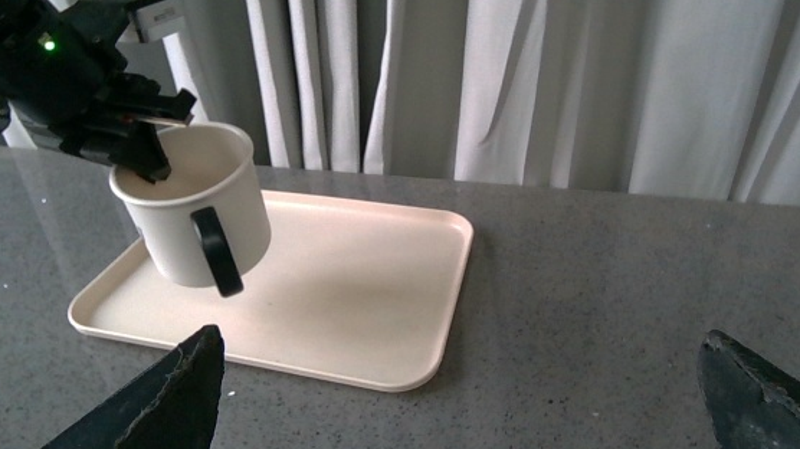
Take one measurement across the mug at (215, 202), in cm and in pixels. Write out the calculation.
True span ≈ 8.5 cm
Edges: (145, 243), (256, 179)
Span in pixels = √((256 - 145)² + (243 - 179)²) = 128 px
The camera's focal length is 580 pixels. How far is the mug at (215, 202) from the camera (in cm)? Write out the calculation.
Distance from the camera = focal length · true span / span in pixels = 580 · 8.5 / 128 = 38.5 cm
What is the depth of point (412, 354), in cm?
42.5
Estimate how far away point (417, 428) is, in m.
0.370
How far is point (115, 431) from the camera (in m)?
0.071
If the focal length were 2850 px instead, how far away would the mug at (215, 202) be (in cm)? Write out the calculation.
Distance from the camera = focal length · true span / span in pixels = 2850 · 8.5 / 128 = 189.3 cm
